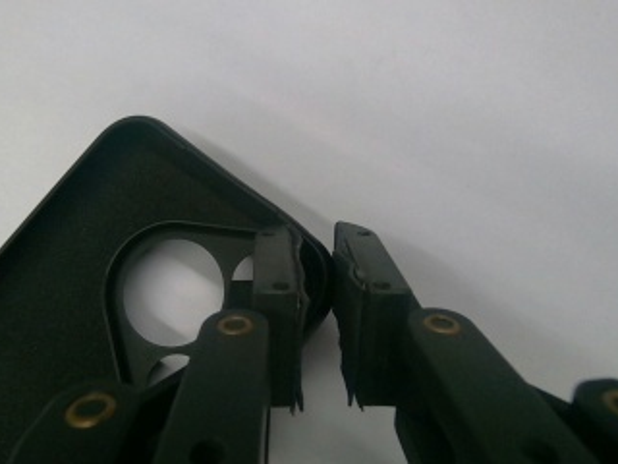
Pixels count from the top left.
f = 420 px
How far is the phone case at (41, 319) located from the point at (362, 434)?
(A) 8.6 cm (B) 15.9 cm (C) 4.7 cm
(A)
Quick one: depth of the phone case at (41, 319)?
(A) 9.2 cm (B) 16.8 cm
(A)
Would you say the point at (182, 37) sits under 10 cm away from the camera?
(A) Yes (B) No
(B)
